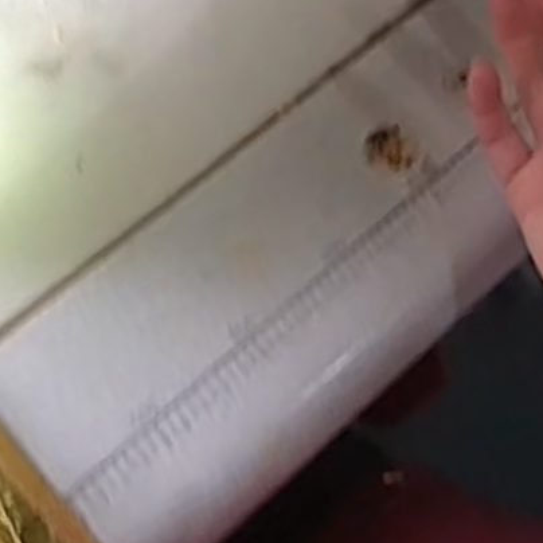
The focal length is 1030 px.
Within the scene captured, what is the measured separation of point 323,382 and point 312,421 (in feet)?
0.052

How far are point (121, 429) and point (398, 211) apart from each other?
0.470 ft

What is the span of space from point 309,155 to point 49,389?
0.473 ft

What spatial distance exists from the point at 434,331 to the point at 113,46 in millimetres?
191

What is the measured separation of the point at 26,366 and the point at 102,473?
51 millimetres

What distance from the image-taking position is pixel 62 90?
0.452 meters

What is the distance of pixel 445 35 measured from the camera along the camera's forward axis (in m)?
0.465

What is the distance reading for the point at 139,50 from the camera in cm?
46.2

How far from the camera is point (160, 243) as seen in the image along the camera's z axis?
42.9cm

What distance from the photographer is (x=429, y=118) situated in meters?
0.450

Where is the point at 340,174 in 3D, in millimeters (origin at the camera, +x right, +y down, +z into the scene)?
(30, -42, 441)

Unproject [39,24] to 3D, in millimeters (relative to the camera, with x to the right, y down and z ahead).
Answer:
(-105, -112, 459)

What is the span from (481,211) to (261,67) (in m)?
0.118

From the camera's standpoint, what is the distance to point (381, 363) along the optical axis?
1.408 ft

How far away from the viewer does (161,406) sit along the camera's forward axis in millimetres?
410

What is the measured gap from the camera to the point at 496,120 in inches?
15.80

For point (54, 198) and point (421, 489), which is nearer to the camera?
point (54, 198)

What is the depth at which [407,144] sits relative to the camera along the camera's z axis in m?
0.446

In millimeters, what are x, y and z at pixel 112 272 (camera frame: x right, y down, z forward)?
(-65, 0, 424)

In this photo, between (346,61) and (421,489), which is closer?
(346,61)
